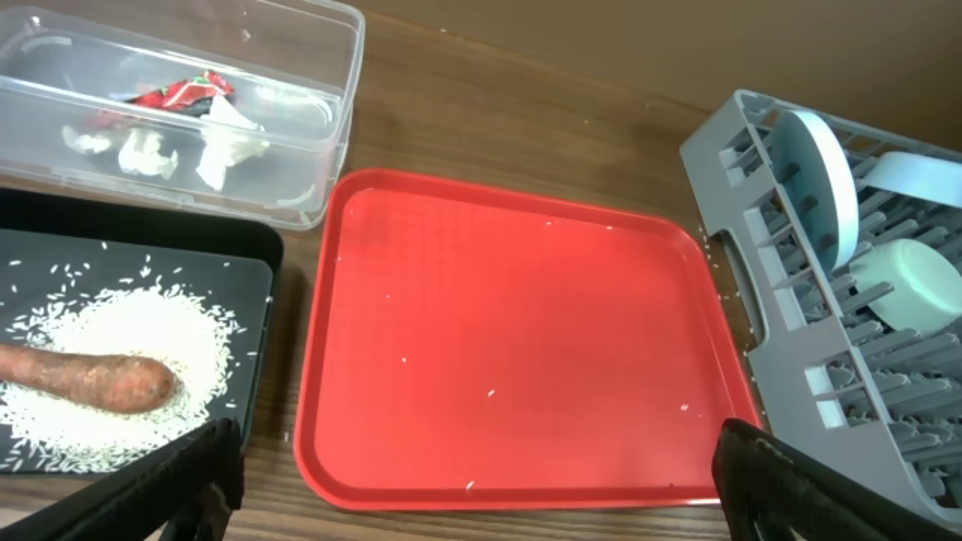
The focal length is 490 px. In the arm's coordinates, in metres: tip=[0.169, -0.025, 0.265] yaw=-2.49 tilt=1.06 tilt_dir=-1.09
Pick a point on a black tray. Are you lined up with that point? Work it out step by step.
Black tray: at (54, 227)
Going straight down, the gripper lands: below the picture
Offset right in the picture ≈ -0.250 m
Offset up in the picture ≈ 0.195 m
Picture right, in the arm's axes = (cos(yaw), sin(yaw)) = (cos(-2.49), sin(-2.49)) = (-0.795, -0.606)
Picture up, in the arm's axes = (-sin(yaw), cos(yaw)) = (0.606, -0.795)
Move = offset right * picture right + offset up * picture up = -0.250 * (-0.795, -0.606) + 0.195 * (0.606, -0.795) = (0.317, -0.004) m
Goal = tip + move = (0.169, -0.025) + (0.317, -0.004) = (0.486, -0.029) m
Distance to move = sqrt(0.317^2 + (-0.004)^2) = 0.317 m
Lined up (within 0.02 m)? 0.317 >= 0.02, so no
